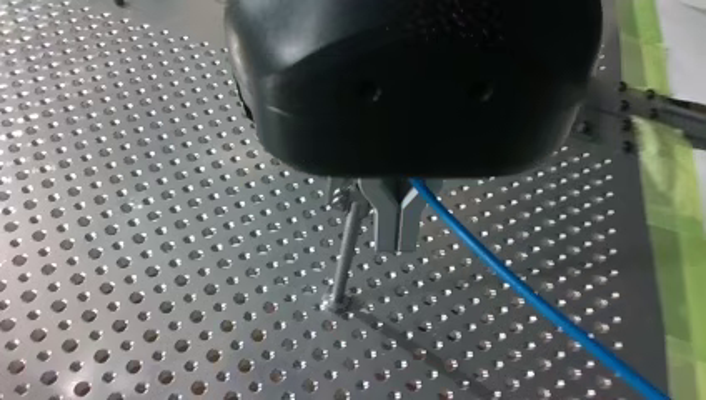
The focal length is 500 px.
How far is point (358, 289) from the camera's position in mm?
346

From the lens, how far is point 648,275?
1.264ft

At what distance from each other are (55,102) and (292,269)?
0.241 meters

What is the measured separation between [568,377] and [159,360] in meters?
0.256

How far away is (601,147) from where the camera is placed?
0.464 meters

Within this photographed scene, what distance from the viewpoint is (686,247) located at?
40.7cm

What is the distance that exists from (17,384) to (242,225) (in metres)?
0.160

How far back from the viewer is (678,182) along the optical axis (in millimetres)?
447

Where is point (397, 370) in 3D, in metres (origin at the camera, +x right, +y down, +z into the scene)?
(0.024, 0.096, 0.315)

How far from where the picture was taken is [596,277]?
380 mm

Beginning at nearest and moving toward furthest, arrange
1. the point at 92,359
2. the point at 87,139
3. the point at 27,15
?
the point at 92,359 < the point at 87,139 < the point at 27,15

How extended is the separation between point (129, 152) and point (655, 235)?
420mm

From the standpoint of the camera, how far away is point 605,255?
0.391 meters

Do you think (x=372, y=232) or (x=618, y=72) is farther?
(x=618, y=72)

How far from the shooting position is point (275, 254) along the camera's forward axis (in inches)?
13.87

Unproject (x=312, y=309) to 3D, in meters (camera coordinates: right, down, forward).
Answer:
(-0.031, 0.061, 0.332)

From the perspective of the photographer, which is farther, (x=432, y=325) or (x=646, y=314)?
(x=646, y=314)

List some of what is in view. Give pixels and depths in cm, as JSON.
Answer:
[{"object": "upright post", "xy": [345, 264], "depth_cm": 29.8}]
